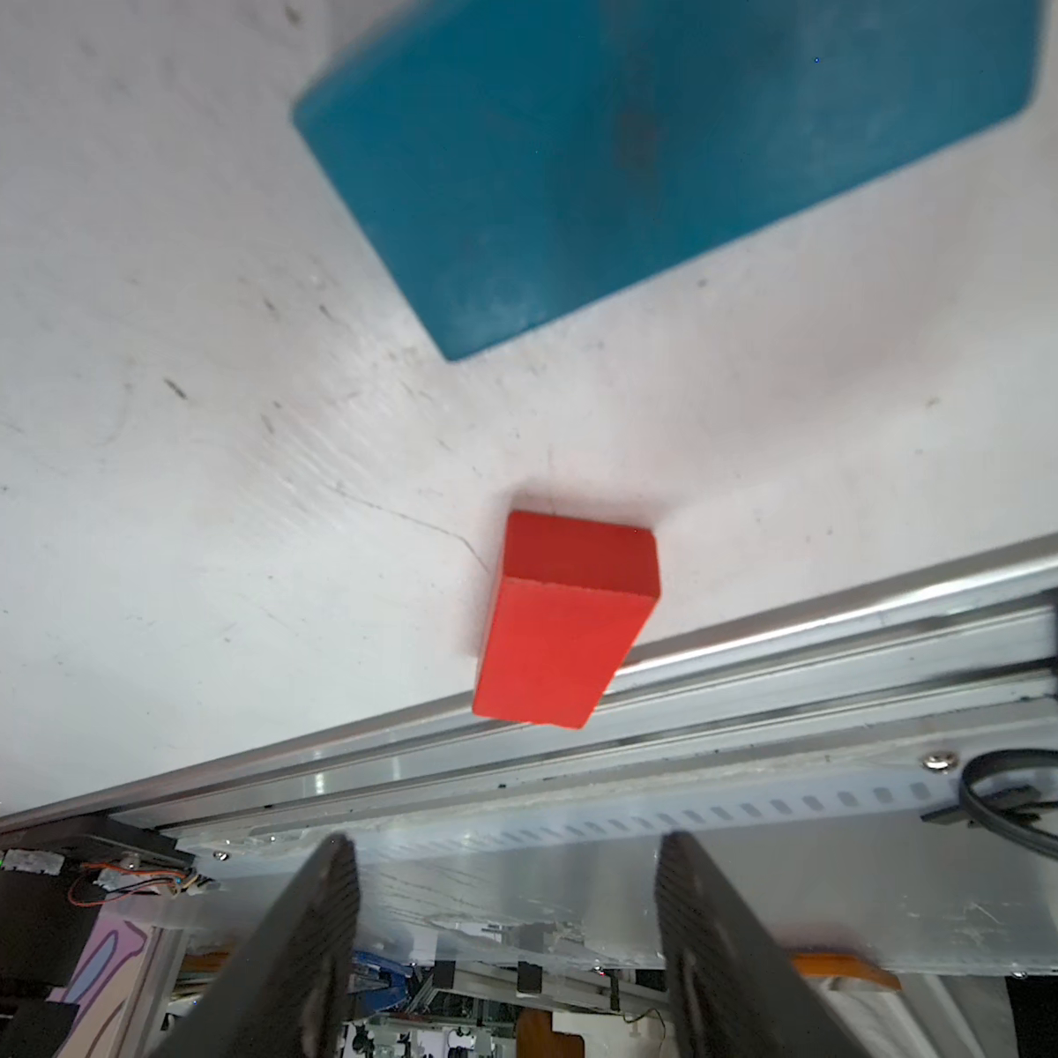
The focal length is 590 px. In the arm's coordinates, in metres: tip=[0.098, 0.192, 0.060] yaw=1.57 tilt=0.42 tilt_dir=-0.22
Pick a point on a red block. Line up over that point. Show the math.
Red block: pixel (580, 570)
Going straight down, the gripper lands at: (541, 632)
Gap right in the image ≈ 0.006 m
Gap up in the image ≈ 0.015 m
Image right, in the arm's axes = (cos(yaw), sin(yaw)) = (cos(1.57), sin(1.57)) = (0.001, 1.000)
Image up, in the arm's axes = (-sin(yaw), cos(yaw)) = (-1.000, 0.001)
Move = gap right * image right + gap up * image up = 0.006 * (0.001, 1.000) + 0.015 * (-1.000, 0.001) = (-0.015, 0.006) m
Goal = tip + move = (0.098, 0.192) + (-0.015, 0.006) = (0.083, 0.198) m
Length of the move = sqrt((-0.015)^2 + 0.006^2) = 0.016 m
Already lined up (within 0.02 m)? 0.016 < 0.02, so yes
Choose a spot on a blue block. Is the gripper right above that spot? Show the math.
Blue block: pixel (545, 145)
Going straight down, the gripper lands at: (541, 632)
Gap right in the image ≈ -0.003 m
Gap up in the image ≈ 0.084 m
Image right, in the arm's axes = (cos(yaw), sin(yaw)) = (cos(1.57), sin(1.57)) = (0.001, 1.000)
Image up, in the arm's axes = (-sin(yaw), cos(yaw)) = (-1.000, 0.001)
Move = gap right * image right + gap up * image up = -0.003 * (0.001, 1.000) + 0.084 * (-1.000, 0.001) = (-0.084, -0.003) m
Goal = tip + move = (0.098, 0.192) + (-0.084, -0.003) = (0.014, 0.189) m
Length of the move = sqrt((-0.084)^2 + (-0.003)^2) = 0.084 m
Lined up (within 0.02 m)? 0.084 >= 0.02, so no
